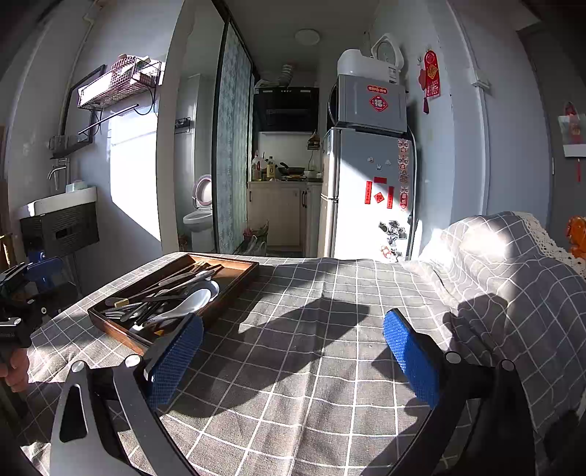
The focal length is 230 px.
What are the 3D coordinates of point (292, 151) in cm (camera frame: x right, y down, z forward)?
(-0.2, -113.0, 250.2)

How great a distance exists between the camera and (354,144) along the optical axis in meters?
0.851

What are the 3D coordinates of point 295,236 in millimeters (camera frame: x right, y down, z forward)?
(36, -106, 2346)

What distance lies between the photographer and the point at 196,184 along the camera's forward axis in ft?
7.876

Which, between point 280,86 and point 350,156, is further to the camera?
point 280,86

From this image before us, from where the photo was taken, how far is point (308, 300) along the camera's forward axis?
35.7 centimetres

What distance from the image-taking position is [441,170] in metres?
0.722

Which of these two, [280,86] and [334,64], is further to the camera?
[280,86]

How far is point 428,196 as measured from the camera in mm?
847

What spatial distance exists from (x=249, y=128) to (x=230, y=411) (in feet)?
8.112

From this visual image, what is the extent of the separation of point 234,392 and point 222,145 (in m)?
1.596

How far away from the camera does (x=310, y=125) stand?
2335 mm

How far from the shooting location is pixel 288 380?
198mm

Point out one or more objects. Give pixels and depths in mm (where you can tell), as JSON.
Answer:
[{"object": "tray", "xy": [121, 330], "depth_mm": 200}, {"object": "tablecloth", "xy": [311, 330], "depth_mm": 280}, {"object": "white spoon", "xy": [187, 304], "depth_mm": 288}, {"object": "raised hump", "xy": [494, 249]}]

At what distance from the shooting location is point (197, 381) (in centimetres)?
18.5

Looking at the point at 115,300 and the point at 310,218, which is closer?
the point at 115,300

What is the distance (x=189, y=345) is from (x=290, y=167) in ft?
7.959

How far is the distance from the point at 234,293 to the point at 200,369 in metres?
0.155
